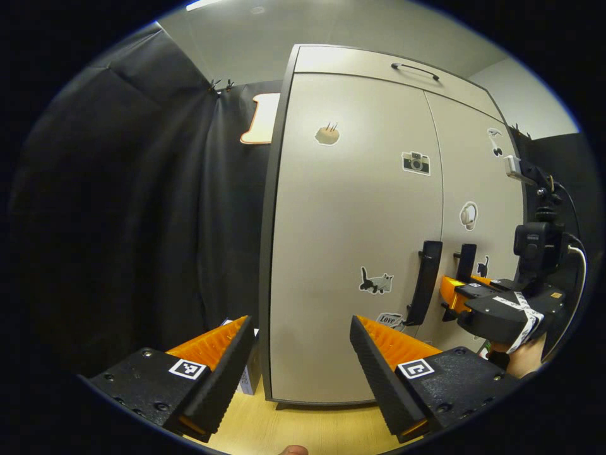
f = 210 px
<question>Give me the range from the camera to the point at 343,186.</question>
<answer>26.0 cm.</answer>
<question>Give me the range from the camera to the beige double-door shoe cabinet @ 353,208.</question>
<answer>26.0 cm.</answer>
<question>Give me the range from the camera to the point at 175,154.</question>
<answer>53.9 cm.</answer>
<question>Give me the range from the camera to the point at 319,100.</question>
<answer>25.8 cm.</answer>
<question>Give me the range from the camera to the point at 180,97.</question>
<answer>46.0 cm.</answer>
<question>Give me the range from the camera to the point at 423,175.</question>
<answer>25.0 cm.</answer>
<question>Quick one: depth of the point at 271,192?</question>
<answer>26.0 cm.</answer>
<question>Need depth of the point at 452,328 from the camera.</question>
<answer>24.5 cm.</answer>
